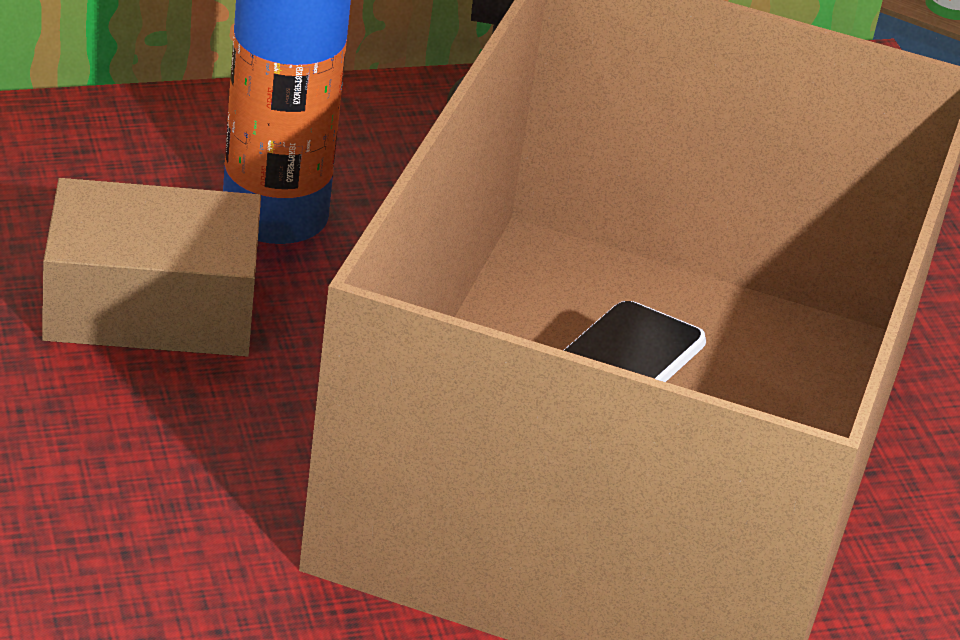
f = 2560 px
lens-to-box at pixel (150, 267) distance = 5.4 feet
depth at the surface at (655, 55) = 5.6 feet
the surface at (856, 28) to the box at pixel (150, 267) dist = 2.5 feet
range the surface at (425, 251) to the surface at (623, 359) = 0.5 feet
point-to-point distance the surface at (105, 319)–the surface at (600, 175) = 1.2 feet
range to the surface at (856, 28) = 7.0 feet
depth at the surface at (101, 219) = 5.5 feet
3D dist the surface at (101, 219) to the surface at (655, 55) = 1.3 feet
